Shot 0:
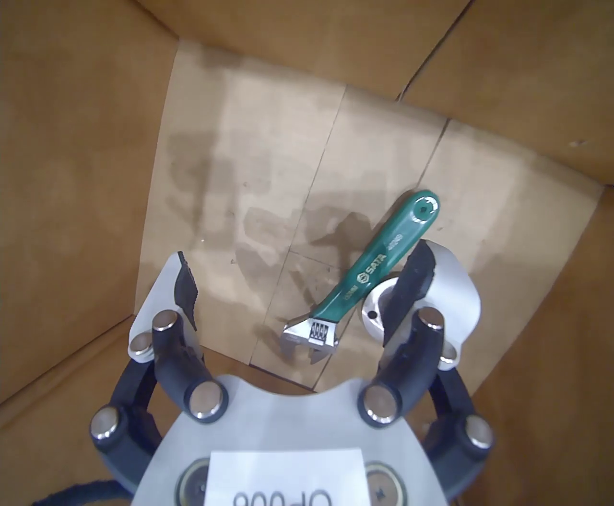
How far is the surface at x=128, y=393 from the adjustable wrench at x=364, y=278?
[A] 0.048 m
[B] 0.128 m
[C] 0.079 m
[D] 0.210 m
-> B
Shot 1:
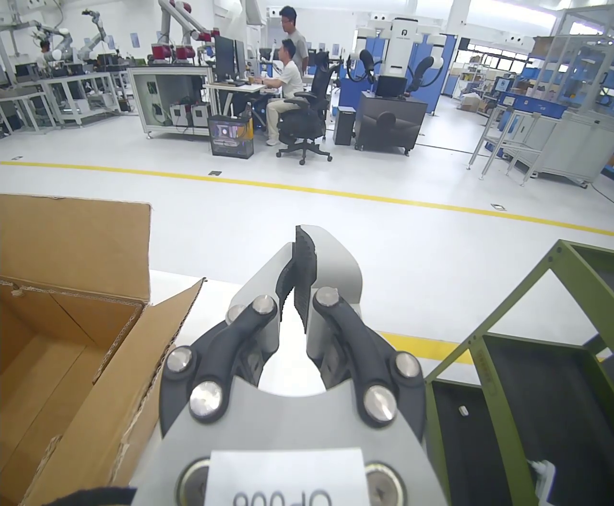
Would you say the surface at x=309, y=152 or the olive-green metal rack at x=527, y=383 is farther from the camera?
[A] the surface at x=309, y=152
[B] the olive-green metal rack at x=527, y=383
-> A
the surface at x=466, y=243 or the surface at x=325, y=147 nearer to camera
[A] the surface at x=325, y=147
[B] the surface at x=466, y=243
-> B
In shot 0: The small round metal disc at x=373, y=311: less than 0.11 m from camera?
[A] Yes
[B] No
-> B
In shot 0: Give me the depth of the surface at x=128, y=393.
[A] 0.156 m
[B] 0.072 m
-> B
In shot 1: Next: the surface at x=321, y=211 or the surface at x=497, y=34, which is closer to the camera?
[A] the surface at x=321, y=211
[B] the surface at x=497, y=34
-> A
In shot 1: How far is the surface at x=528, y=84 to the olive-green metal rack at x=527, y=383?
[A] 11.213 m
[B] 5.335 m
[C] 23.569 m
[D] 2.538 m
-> B
